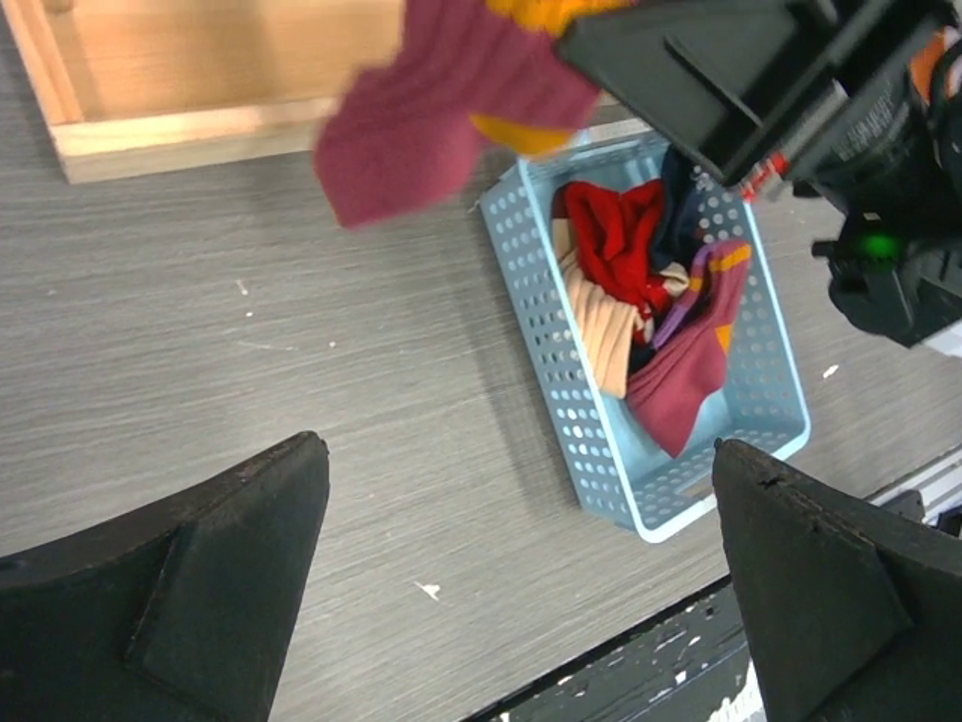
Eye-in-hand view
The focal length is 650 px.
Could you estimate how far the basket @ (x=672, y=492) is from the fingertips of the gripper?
~15.6in
